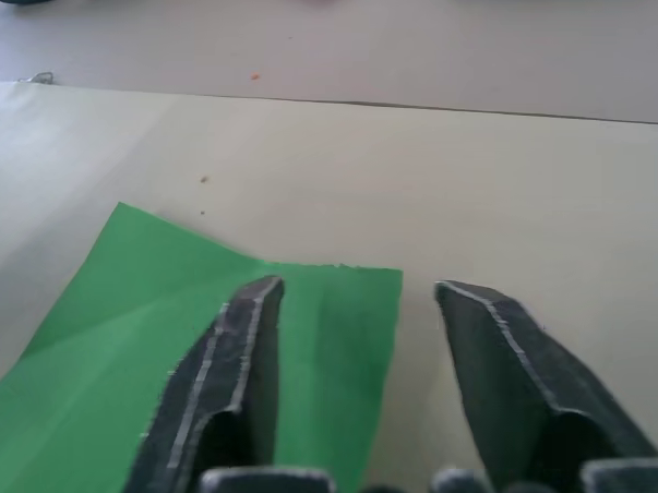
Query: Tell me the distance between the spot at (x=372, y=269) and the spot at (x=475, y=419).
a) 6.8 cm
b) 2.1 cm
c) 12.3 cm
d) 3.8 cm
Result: a)
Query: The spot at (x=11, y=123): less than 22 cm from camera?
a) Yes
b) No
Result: b)
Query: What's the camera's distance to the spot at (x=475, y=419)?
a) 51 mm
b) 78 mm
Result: b)
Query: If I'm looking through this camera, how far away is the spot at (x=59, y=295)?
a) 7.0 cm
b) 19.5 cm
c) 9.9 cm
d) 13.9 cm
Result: b)
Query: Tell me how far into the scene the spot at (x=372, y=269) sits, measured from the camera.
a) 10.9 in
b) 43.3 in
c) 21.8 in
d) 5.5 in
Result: d)
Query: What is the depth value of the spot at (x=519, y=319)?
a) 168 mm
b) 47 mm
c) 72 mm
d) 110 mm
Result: c)
